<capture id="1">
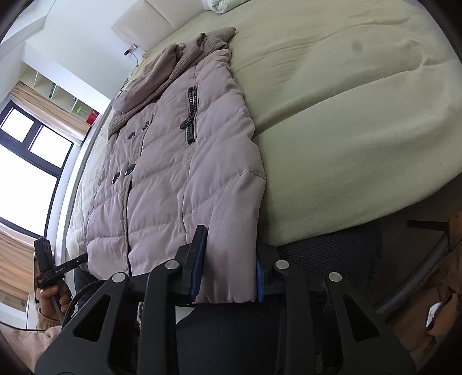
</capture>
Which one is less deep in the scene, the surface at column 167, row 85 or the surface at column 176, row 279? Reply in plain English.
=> The surface at column 176, row 279 is nearer the lens.
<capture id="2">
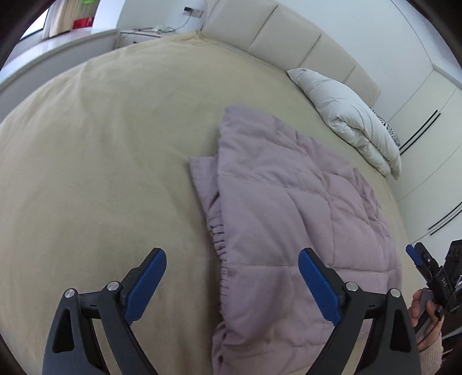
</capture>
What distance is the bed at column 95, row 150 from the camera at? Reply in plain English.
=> The bed at column 95, row 150 sits about 137 mm away.
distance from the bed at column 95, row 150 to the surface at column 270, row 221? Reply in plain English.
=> approx 182 mm
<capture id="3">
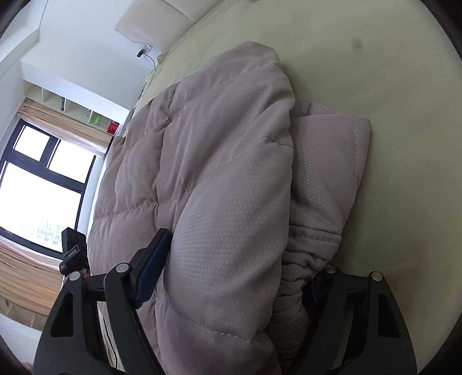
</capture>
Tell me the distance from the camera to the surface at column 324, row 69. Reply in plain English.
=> Depth: 133 mm.
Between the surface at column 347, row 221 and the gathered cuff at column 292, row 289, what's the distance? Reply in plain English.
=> Around 57 mm, point to point.
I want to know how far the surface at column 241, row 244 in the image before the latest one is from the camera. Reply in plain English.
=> The depth is 119 mm.
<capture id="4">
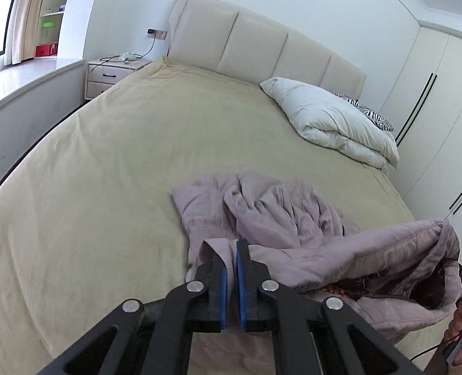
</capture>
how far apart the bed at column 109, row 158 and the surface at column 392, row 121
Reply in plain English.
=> That's roughly 2427 mm.
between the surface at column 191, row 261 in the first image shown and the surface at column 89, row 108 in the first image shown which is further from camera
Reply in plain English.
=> The surface at column 89, row 108 in the first image shown, I'd say.
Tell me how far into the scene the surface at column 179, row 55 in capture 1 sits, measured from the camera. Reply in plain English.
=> The surface at column 179, row 55 in capture 1 sits about 329 mm away.
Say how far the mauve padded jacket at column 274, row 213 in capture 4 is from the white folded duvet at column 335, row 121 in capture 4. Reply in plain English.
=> approx 795 mm
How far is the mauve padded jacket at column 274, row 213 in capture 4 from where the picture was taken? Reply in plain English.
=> Maybe 347 mm.
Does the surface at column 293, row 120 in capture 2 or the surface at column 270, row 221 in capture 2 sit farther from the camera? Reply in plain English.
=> The surface at column 293, row 120 in capture 2 is farther.
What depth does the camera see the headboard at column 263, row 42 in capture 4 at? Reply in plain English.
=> I'd estimate 1302 mm.
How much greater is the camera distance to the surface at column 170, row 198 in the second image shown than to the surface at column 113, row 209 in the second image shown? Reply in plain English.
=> The gap is 31 mm.
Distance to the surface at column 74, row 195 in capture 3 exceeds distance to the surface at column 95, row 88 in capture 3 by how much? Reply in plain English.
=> 463 mm.
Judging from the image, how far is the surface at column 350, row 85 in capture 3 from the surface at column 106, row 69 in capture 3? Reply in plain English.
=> They're about 2103 mm apart.
